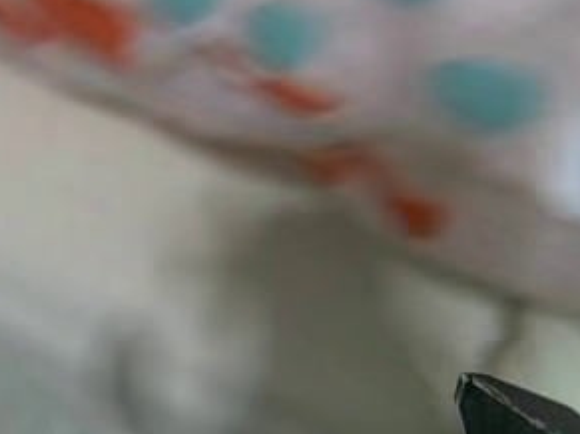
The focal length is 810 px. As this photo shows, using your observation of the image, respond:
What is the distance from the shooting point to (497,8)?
0.116 m

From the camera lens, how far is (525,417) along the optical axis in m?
0.099

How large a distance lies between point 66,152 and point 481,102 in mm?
127

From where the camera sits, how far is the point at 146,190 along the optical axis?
21.4 centimetres

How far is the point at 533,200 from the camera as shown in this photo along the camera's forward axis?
0.133 metres

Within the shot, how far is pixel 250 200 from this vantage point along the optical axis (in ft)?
0.700

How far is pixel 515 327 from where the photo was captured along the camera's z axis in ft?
0.632

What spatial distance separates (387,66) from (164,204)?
0.327 ft

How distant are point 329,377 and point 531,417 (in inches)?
4.22

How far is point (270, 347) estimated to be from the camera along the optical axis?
0.204m

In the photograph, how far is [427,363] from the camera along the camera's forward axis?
0.660ft

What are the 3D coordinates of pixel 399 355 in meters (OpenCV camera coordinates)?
(0.026, 0.034, 0.202)

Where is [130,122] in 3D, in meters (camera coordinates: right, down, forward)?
(-0.043, -0.026, 0.217)

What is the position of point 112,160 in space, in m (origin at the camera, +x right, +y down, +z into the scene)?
(-0.048, -0.015, 0.216)

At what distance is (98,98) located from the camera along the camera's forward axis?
0.219m
